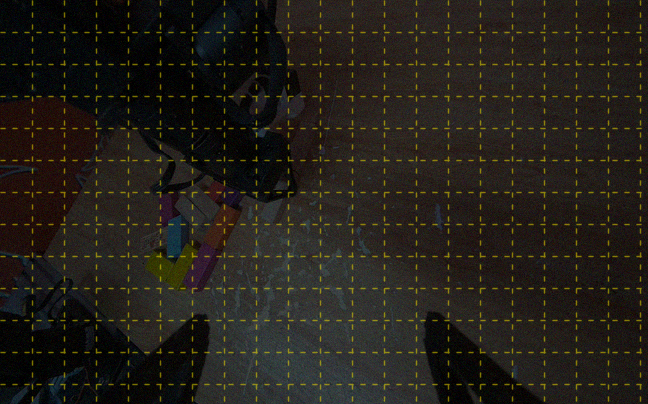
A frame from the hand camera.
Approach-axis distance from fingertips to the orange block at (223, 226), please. About 22 cm.
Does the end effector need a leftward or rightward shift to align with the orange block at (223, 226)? Left.
